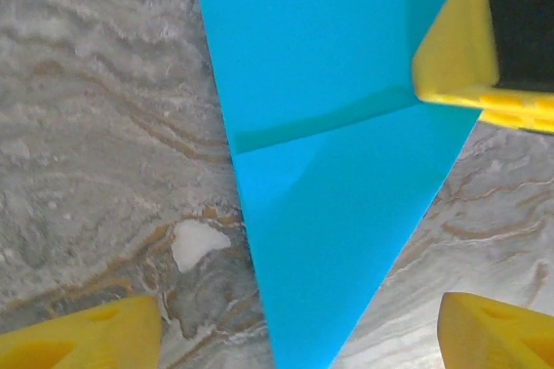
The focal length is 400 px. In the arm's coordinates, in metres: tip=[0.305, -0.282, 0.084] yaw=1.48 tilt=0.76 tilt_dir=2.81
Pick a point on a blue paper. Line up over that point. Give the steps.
Blue paper: at (320, 9)
Where the gripper would land: (269, 308)
Error right in the image ≈ 0.015 m
Error up in the image ≈ 0.107 m
Image right, in the arm's axes = (cos(yaw), sin(yaw)) = (cos(1.48), sin(1.48)) = (0.091, 0.996)
Image up, in the arm's axes = (-sin(yaw), cos(yaw)) = (-0.996, 0.091)
Move = error right · image right + error up · image up = 0.015 · (0.091, 0.996) + 0.107 · (-0.996, 0.091) = (-0.105, 0.025) m
New position = tip + move = (0.305, -0.282) + (-0.105, 0.025) = (0.200, -0.257) m
Distance to move = √((-0.105)² + 0.025²) = 0.108 m
Lined up before the move (within 0.02 m)? 0.108 ≥ 0.02, so no
